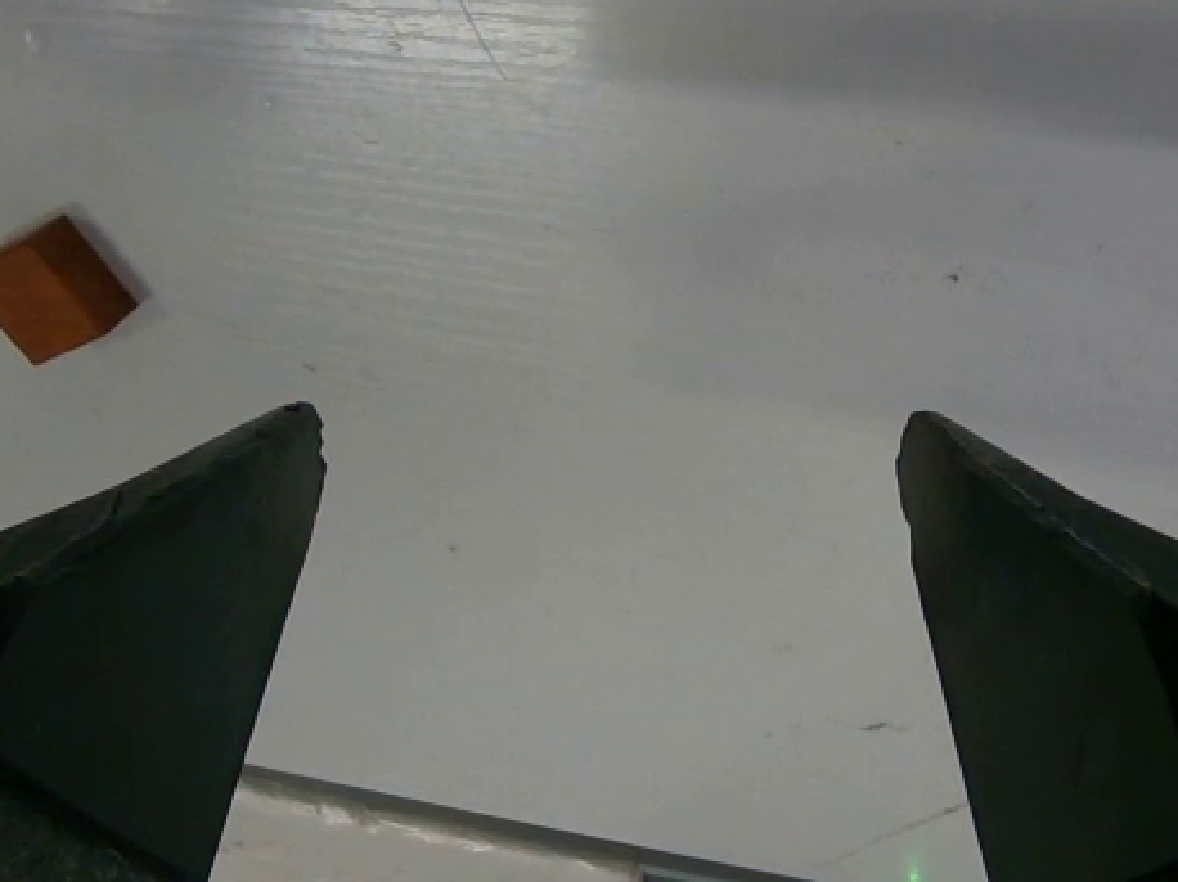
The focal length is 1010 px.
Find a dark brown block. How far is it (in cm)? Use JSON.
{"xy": [47, 286], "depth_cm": 25.0}
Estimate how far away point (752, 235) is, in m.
0.223
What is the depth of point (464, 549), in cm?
29.4
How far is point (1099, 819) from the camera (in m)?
0.083
